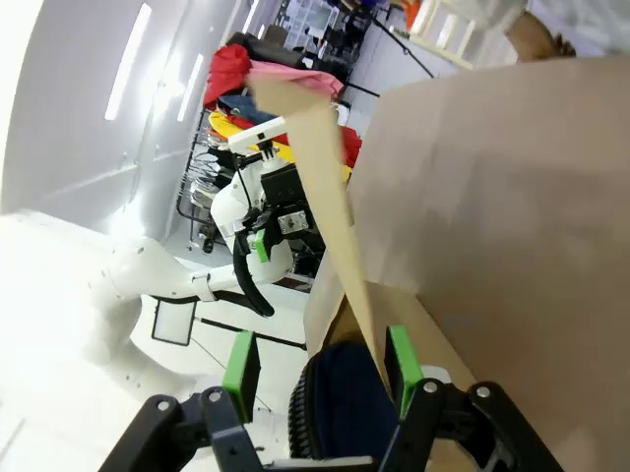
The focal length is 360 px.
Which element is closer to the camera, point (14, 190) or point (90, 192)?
point (14, 190)

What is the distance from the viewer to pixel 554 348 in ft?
0.63

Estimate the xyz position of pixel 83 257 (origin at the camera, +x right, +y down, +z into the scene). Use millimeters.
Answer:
(-1144, 70, 1500)

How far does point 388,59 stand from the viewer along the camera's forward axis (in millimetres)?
3916

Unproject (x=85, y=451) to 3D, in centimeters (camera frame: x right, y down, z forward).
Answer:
(-101.6, 92.2, 114.2)

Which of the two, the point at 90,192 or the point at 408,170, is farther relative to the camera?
the point at 90,192

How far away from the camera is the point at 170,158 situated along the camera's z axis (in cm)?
505.3

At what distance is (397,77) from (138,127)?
112.02 inches

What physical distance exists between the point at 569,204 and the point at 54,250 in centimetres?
197.7

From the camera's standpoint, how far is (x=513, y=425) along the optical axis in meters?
0.08

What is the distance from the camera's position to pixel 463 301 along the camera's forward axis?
1.008 ft

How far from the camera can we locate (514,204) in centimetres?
27.0

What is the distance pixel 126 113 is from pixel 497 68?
359.5 centimetres

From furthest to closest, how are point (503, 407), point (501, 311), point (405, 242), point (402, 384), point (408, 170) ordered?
point (408, 170)
point (405, 242)
point (501, 311)
point (402, 384)
point (503, 407)

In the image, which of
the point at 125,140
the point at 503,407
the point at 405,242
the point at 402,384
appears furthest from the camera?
the point at 125,140

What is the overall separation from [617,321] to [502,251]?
0.429 feet

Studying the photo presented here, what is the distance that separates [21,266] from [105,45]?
5.999ft

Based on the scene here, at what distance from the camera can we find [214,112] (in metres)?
1.71

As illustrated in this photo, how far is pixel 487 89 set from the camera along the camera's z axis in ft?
1.11

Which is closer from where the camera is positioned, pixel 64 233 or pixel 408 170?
pixel 408 170

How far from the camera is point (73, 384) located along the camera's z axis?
119.2 cm

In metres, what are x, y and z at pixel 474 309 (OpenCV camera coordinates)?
(0.140, 0.058, 0.289)

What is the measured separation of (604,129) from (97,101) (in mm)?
3176
